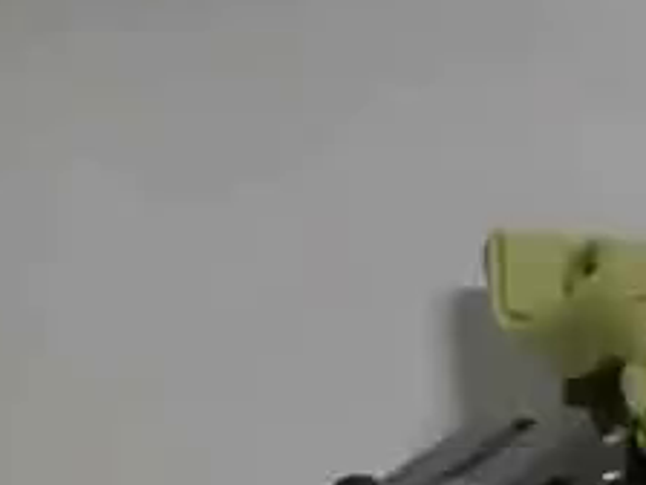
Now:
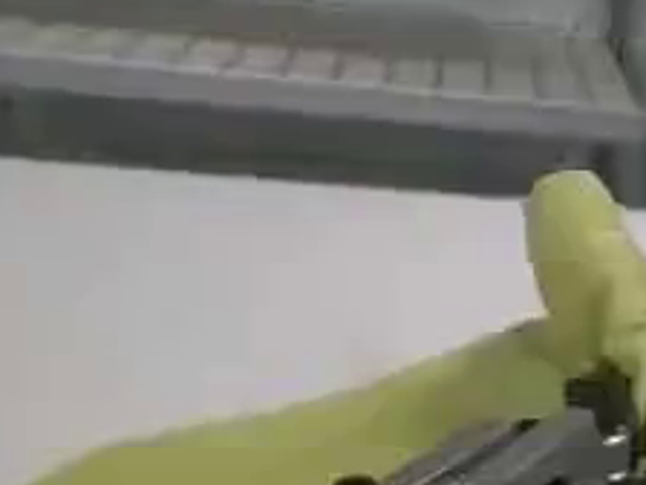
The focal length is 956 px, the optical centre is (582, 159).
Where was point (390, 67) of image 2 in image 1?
out of view
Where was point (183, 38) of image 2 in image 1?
out of view
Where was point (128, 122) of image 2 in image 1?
out of view
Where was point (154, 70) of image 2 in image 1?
out of view
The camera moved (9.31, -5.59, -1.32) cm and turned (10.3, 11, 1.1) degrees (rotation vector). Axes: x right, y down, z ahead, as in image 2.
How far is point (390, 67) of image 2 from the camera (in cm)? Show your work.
Match in image 1: out of view, so can't triangulate
Depth by eye ≈ 115.1 cm
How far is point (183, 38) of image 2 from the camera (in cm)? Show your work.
Match in image 1: out of view, so can't triangulate
Depth by eye ≈ 114.4 cm
